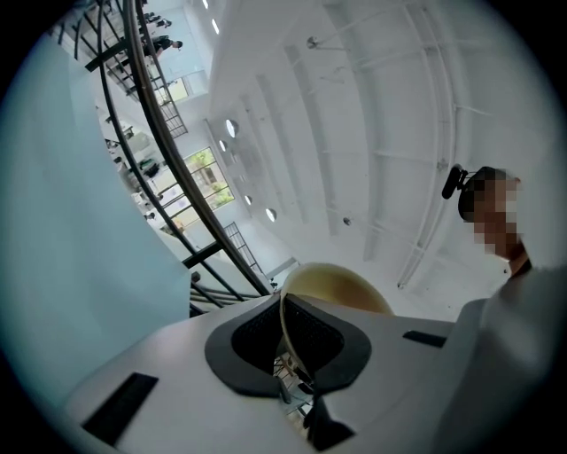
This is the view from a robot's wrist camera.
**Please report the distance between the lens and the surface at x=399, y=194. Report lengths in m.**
2.01

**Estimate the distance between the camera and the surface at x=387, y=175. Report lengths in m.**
2.04

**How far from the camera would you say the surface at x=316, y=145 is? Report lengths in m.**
2.99

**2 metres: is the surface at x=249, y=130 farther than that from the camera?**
yes

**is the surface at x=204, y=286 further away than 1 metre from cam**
yes

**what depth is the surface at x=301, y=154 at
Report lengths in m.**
3.68

